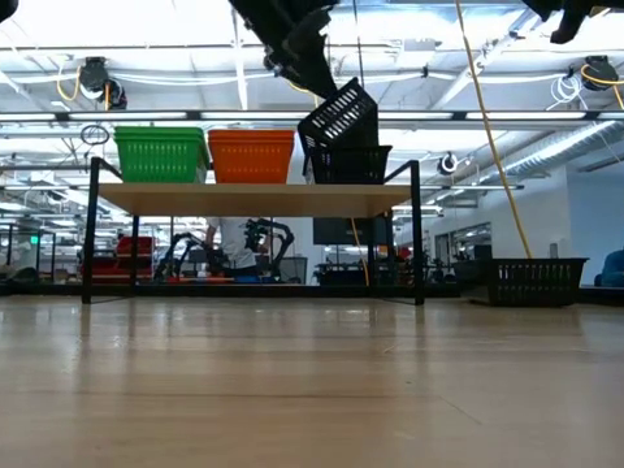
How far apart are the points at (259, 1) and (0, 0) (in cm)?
28.3
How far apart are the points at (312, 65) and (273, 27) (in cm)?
6.6
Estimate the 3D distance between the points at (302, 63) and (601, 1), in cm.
30.0
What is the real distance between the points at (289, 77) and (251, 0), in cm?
11.2
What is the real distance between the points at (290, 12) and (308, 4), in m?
0.024
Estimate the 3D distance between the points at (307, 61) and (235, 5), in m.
0.111
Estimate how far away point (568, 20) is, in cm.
47.6
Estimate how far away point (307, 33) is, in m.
0.466
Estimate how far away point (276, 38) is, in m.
0.528
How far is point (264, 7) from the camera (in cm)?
51.3
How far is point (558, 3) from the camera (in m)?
0.445
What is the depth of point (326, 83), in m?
0.550
